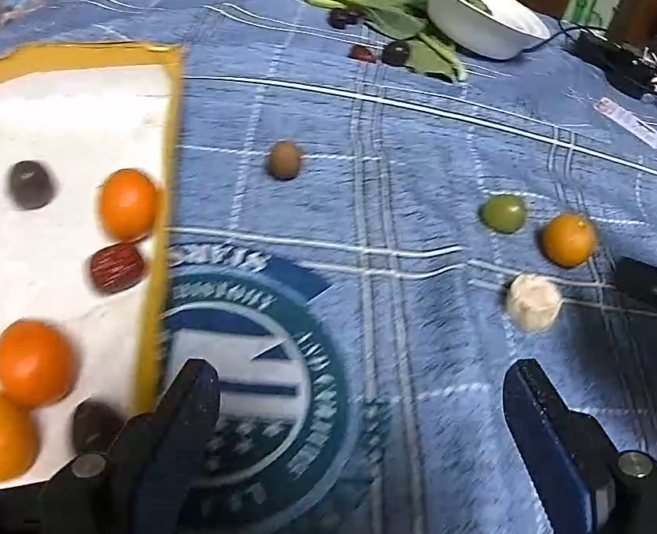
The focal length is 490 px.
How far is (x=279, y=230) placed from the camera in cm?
25.4

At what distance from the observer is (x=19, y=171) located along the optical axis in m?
0.22

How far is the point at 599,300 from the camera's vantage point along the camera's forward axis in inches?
10.20

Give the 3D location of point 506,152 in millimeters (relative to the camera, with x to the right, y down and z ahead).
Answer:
(134, -86, 341)

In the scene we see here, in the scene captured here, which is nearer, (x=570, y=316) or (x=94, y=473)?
(x=94, y=473)

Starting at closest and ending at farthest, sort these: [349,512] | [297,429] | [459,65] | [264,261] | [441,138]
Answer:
1. [349,512]
2. [297,429]
3. [264,261]
4. [441,138]
5. [459,65]

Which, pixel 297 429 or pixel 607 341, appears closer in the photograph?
pixel 297 429

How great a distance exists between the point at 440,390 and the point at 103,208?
0.576ft

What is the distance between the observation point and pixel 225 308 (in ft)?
0.71

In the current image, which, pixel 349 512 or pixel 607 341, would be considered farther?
pixel 607 341

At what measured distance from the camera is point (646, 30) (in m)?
1.01

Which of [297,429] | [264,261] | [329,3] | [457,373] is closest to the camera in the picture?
[297,429]

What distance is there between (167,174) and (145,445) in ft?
0.51

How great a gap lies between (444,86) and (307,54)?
11.4cm

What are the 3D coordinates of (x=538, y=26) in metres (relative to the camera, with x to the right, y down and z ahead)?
(0.232, -0.268, 0.455)

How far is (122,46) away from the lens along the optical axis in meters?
0.28

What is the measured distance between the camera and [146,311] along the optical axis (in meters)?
0.16

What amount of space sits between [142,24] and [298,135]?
198 mm

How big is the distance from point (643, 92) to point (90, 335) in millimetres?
646

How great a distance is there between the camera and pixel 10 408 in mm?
143

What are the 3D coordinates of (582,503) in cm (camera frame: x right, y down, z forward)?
(4.2, 4.1, 6.6)

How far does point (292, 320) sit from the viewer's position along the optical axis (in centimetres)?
21.9

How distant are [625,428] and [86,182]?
1.046 feet
